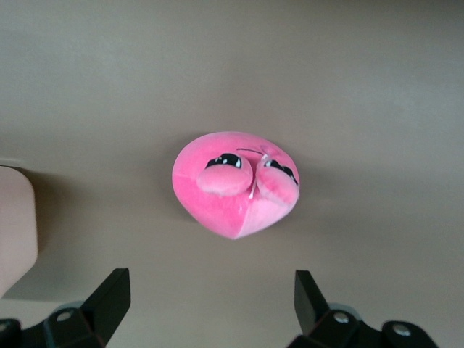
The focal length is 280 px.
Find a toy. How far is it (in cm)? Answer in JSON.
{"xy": [235, 185], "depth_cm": 28.1}
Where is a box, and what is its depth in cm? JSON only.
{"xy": [14, 225], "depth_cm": 41.4}
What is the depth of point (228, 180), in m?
0.282
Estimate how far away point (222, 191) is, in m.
0.282
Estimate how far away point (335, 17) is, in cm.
42.2
